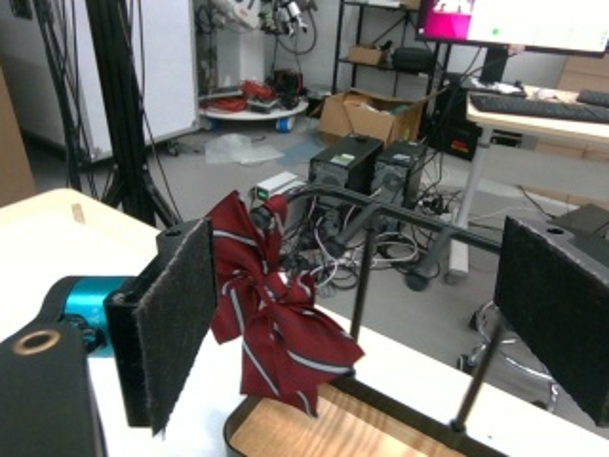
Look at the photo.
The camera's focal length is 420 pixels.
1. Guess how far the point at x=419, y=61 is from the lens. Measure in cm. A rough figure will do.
275 centimeters
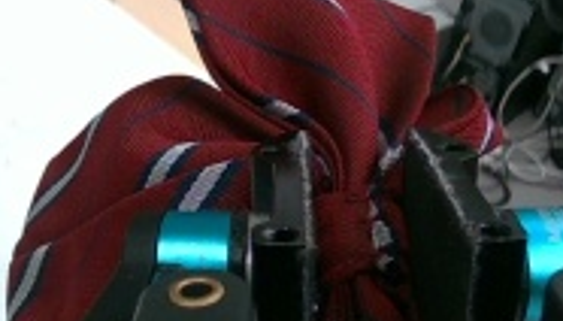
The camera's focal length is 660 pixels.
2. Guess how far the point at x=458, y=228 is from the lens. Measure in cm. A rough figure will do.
8 centimeters
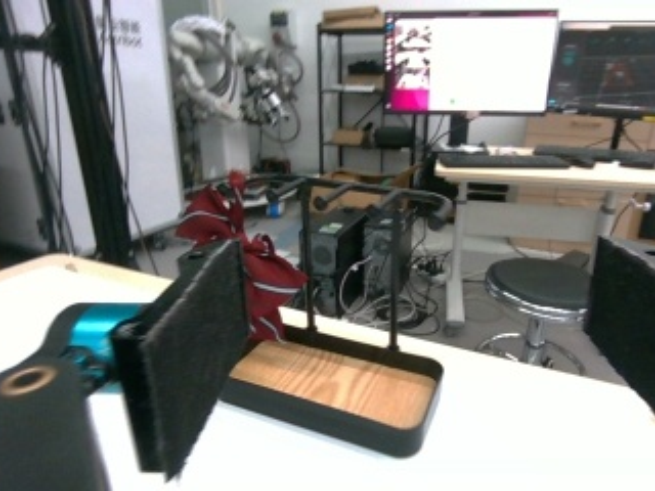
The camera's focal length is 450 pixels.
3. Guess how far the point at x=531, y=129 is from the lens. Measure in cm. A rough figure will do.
233 centimeters
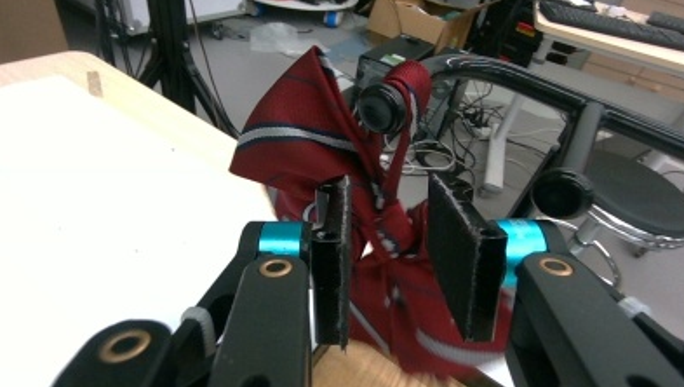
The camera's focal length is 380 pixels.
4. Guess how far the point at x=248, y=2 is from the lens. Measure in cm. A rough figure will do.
250 centimeters
